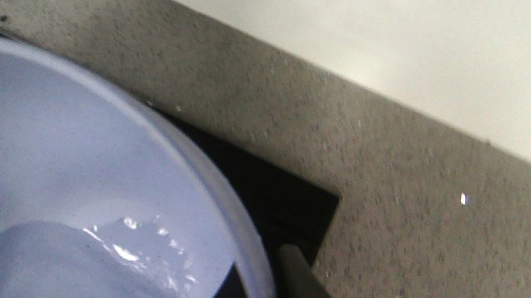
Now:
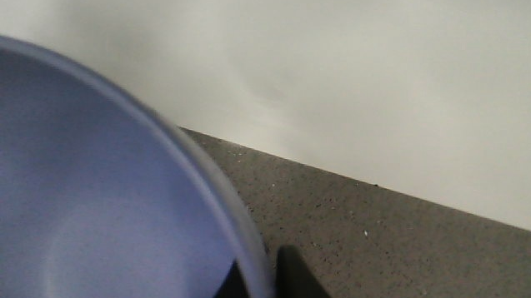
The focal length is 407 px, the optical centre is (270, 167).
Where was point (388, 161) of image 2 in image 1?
[511, 114]
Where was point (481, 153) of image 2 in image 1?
out of view
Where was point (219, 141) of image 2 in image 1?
[304, 62]
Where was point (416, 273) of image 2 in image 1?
[517, 254]
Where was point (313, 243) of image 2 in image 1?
[394, 197]
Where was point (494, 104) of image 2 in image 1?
out of view
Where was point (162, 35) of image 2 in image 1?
out of view
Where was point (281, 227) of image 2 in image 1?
[360, 173]
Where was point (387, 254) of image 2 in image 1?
[484, 225]
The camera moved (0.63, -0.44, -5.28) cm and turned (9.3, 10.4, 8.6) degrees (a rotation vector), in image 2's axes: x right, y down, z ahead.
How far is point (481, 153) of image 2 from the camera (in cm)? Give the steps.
Same point in image 1: out of view, so can't triangulate
Estimated depth ≈ 40.7 cm
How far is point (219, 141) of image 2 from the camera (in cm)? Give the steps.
Same point in image 1: (304, 62)
Lens distortion: small
Without the rotation = (304, 62) rotated by (-9.3, -10.4, -8.6) degrees = (219, 132)
Disparity in y = 132 - 141 = -9 px, too small to triangulate
Estimated depth ≈ 44.0 cm
